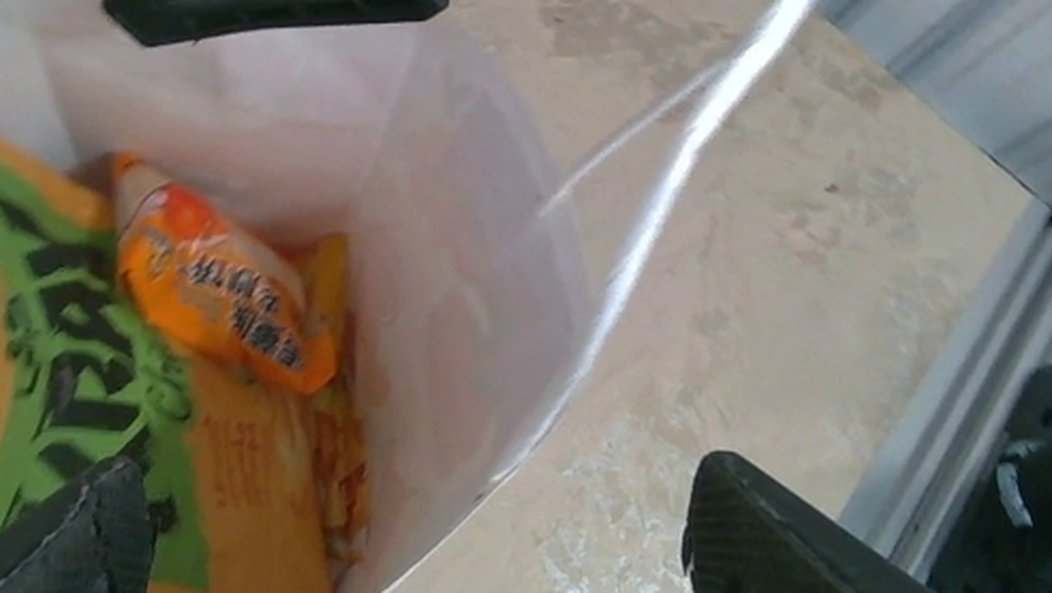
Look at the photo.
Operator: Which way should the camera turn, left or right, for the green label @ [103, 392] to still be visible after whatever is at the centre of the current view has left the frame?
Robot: left
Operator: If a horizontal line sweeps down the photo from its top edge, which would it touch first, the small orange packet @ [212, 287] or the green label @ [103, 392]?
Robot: the small orange packet
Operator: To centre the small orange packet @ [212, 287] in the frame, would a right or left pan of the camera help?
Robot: left
